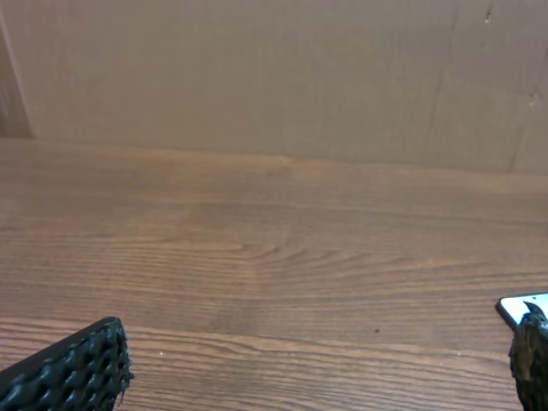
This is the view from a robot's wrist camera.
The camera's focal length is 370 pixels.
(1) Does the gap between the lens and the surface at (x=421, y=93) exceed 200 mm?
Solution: yes
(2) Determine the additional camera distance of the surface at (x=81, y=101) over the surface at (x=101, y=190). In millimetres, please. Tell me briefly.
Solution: Approximately 114 mm.
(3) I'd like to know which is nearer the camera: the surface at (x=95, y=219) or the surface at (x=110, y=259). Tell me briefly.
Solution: Looks like the surface at (x=110, y=259).
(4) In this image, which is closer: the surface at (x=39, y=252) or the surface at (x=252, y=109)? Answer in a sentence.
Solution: The surface at (x=39, y=252) is in front.
